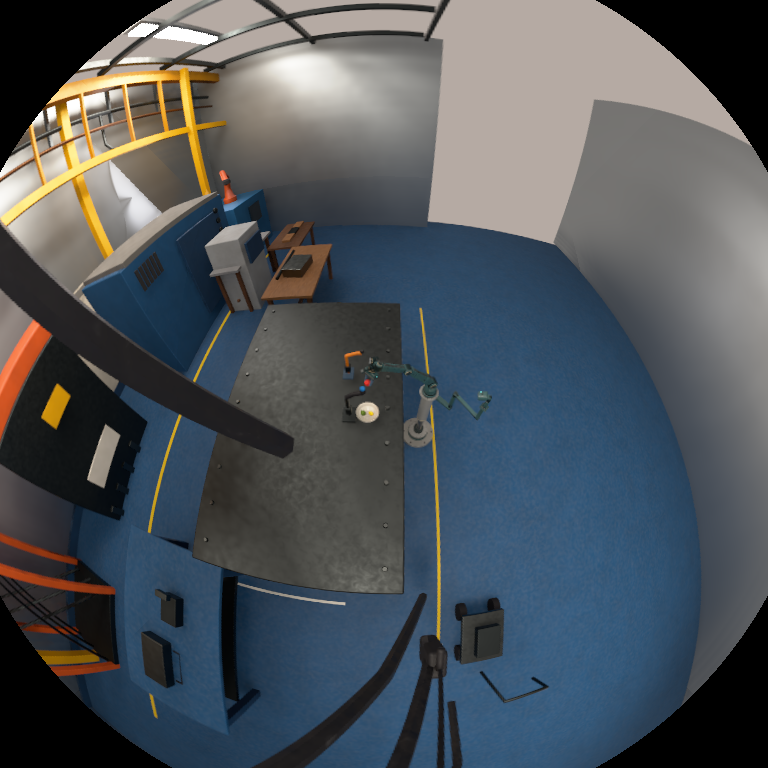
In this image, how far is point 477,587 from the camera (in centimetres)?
208.1

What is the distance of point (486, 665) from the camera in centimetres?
149.0

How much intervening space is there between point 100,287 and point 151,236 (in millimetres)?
1057

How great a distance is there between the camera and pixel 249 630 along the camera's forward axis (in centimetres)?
168.0

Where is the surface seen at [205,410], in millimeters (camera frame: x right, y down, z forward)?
(-162, 24, 201)

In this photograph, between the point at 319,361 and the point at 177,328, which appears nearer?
the point at 319,361

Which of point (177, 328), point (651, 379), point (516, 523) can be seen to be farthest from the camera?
point (651, 379)

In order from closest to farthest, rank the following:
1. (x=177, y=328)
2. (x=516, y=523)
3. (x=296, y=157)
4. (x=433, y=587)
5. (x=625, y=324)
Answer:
1. (x=433, y=587)
2. (x=516, y=523)
3. (x=177, y=328)
4. (x=625, y=324)
5. (x=296, y=157)

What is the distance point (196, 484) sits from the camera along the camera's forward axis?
2.610 meters

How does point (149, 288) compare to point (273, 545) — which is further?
point (149, 288)

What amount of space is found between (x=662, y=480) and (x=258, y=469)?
5940 mm

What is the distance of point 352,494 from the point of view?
1.859m

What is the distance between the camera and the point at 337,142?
4.683 metres

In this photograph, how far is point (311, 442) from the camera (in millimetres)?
2093

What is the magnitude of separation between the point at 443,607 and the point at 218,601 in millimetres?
2107

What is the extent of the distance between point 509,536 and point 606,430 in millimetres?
2447

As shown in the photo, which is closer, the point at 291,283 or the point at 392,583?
the point at 392,583

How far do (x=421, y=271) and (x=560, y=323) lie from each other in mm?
3136

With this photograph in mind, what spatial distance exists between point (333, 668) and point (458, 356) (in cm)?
437.3

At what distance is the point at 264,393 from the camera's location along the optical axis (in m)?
2.356

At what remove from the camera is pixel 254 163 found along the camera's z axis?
4872 millimetres

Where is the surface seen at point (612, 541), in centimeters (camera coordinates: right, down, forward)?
(307.2, 211.7, 214.0)

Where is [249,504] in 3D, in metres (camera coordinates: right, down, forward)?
(-1.065, 0.954, 1.756)
